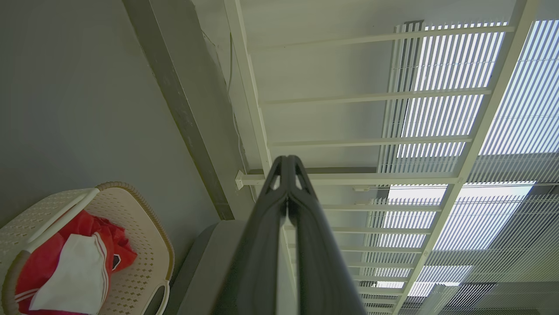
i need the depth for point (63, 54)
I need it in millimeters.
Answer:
384 millimeters
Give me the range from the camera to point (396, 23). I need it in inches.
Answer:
29.3 inches
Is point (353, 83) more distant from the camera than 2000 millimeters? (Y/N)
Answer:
N
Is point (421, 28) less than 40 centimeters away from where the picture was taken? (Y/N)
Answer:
N
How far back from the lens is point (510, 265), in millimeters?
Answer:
1320 millimeters
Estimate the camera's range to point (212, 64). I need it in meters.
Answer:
0.824 meters
